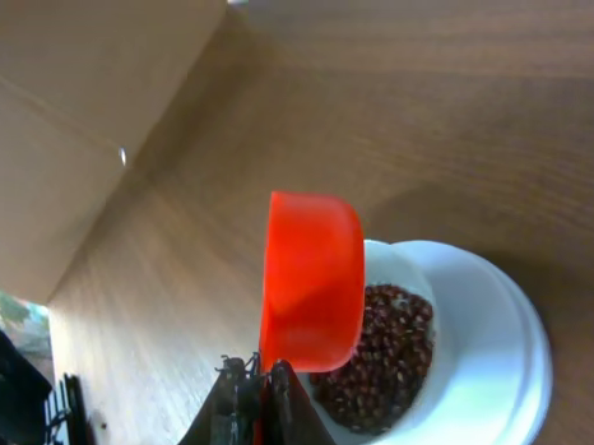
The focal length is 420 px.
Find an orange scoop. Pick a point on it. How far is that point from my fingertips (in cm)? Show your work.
Where the fingertips would meet: at (264, 381), depth: about 9.5 cm
Orange scoop: at (315, 262), depth: about 11.2 cm
Forward = object depth - fingertip depth = 11.2 - 9.5 = 1.7 cm
Right of the fingertips: about 1.4 cm
Down from the fingertips: about -2.6 cm
Total distance = sqrt(forward^2 + right^2 + down^2) = sqrt(1.7^2 + 1.4^2 + (-2.6)^2) = 3.4 cm
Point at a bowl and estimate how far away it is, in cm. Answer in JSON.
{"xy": [389, 268], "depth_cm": 25.8}
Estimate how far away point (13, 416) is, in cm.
145.8
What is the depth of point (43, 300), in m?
0.964
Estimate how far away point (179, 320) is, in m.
0.525
